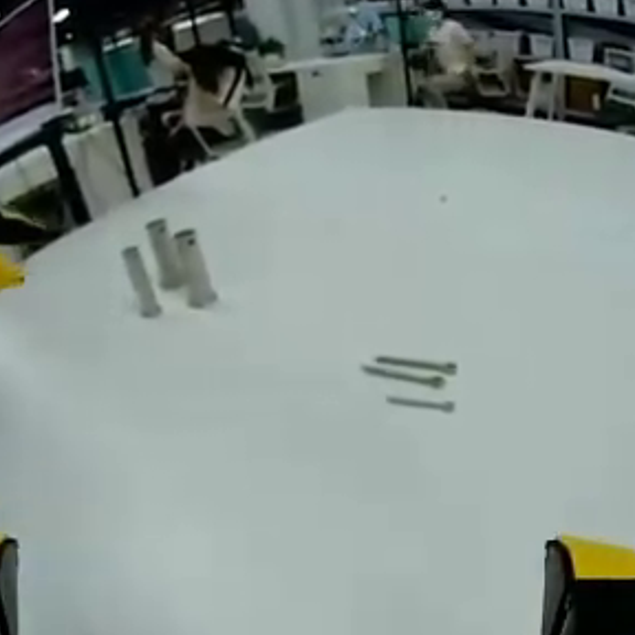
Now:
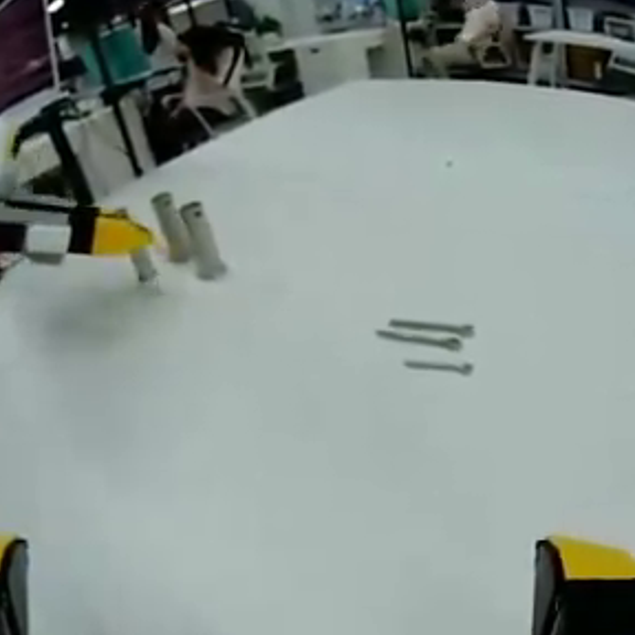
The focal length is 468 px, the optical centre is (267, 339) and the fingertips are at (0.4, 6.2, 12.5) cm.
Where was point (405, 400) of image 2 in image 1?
[389, 434]
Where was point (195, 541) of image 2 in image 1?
[181, 560]
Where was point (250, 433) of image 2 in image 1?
[234, 461]
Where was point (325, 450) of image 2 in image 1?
[308, 482]
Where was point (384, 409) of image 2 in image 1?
[367, 443]
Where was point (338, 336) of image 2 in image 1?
[325, 369]
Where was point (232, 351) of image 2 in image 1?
[219, 380]
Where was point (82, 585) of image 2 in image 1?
[70, 595]
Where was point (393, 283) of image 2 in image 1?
[381, 318]
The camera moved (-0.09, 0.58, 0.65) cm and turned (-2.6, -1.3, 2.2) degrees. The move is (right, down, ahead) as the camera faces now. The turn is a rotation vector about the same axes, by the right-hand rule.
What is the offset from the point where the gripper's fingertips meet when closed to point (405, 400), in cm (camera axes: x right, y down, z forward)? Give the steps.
Same point in image 1: (389, 434)
Lens distortion: small
With the camera's turn undone = (389, 434) rotated by (2.6, 1.3, -2.2) degrees = (403, 408)
Disparity in y = 408 - 400 = 8 px, too small to triangulate
Estimated depth: about 24.0 cm
Right of the camera: about 7.3 cm
Down from the camera: about 3.2 cm
From the fingertips = (right, down, depth) - fingertips = (7.3, 3.2, 24.0) - (0.4, 6.2, 12.5) = (6.9, -3.0, 11.5) cm
Is that point where the fingertips would close? no
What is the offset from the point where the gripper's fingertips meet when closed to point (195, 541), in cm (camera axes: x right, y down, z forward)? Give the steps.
Same point in image 1: (181, 560)
Lens distortion: too large to triangulate
Estimated depth: about 20.1 cm
Right of the camera: about -3.3 cm
Down from the camera: about 9.4 cm
From the fingertips = (right, down, depth) - fingertips = (-3.3, 9.4, 20.1) - (0.4, 6.2, 12.5) = (-3.7, 3.2, 7.6) cm
Is that point where the fingertips would close? no
